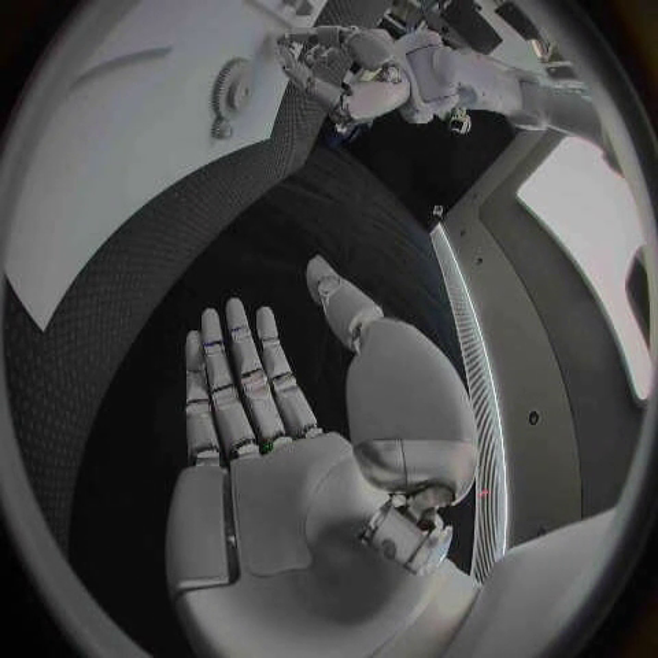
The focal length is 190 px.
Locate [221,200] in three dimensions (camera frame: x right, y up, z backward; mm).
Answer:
(-171, 169, -251)

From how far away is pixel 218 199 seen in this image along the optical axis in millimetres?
242

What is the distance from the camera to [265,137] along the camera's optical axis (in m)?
0.26

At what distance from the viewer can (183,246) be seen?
8.21 inches

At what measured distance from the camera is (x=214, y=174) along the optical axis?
196 millimetres

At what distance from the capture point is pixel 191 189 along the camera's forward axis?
16.8 cm

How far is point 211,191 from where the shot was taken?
0.695ft

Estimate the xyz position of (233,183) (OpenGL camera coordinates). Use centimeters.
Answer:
(-15.6, 20.0, -25.8)

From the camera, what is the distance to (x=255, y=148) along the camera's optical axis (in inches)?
10.01

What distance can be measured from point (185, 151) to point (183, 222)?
83 millimetres

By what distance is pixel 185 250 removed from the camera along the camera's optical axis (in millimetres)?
220

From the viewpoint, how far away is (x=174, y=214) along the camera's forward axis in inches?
6.38

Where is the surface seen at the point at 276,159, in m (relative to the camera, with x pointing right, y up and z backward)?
(-0.116, 0.326, -0.367)
